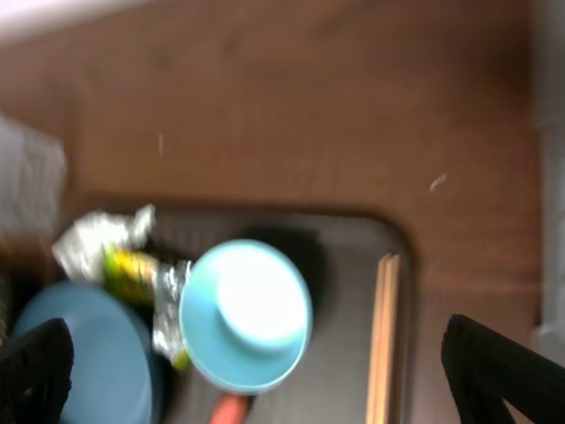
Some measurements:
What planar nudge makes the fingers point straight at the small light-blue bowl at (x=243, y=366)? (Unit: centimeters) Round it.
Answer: Needs 1 centimetre to the left and 20 centimetres down to point at the small light-blue bowl at (x=243, y=366).
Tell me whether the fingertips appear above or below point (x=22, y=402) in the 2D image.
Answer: In the 2D image, the fingertips are above point (x=22, y=402).
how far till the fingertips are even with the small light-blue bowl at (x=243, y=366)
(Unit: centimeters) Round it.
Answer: It's 18 centimetres.
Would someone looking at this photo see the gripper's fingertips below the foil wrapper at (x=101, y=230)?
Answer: Yes.
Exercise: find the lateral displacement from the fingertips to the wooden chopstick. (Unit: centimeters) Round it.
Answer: Should be 11 centimetres to the right.
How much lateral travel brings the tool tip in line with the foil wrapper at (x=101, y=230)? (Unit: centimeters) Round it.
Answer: It comes to 17 centimetres to the left.
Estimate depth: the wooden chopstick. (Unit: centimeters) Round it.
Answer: It's roughly 32 centimetres from the lens.
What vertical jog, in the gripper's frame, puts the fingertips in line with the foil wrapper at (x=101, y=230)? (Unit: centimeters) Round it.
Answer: The up/down move of the end effector in its own frame that lines it up with the foil wrapper at (x=101, y=230) is 13 centimetres down.
